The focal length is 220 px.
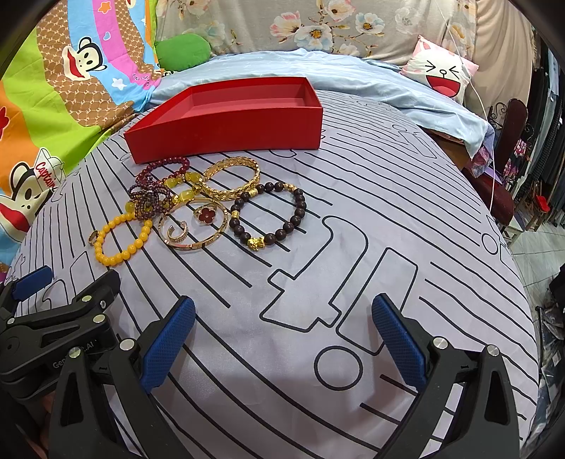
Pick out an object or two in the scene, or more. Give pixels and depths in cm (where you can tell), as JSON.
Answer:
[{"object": "red clover ring", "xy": [205, 214]}, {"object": "empty red box", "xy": [226, 129], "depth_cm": 20.7}, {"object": "dark chair", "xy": [509, 148]}, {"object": "yellow bead bracelet", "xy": [118, 256]}, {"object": "black bead bracelet", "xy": [300, 212]}, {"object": "gold bangle", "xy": [231, 192]}]

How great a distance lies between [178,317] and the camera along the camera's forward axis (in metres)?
0.091

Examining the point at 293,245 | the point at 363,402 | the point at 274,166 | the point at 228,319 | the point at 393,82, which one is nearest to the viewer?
the point at 363,402

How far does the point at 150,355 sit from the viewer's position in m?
0.061

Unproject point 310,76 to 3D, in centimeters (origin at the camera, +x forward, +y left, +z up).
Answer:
(47.3, -7.3, 43.6)

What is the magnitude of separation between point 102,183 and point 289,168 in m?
0.257

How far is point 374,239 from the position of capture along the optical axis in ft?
0.495

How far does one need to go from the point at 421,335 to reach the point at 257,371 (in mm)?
80

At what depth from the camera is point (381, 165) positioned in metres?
0.214

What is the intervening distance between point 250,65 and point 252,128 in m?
0.658

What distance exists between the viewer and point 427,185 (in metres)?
0.194

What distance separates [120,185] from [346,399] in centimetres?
30.3

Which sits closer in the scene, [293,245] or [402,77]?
[293,245]

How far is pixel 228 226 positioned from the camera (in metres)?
0.163

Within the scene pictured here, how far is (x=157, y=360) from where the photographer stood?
0.064 metres

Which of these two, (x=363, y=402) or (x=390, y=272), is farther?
(x=390, y=272)

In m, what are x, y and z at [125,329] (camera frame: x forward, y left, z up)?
(0.106, 0.104, -0.060)

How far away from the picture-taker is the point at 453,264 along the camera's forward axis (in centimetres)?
13.3
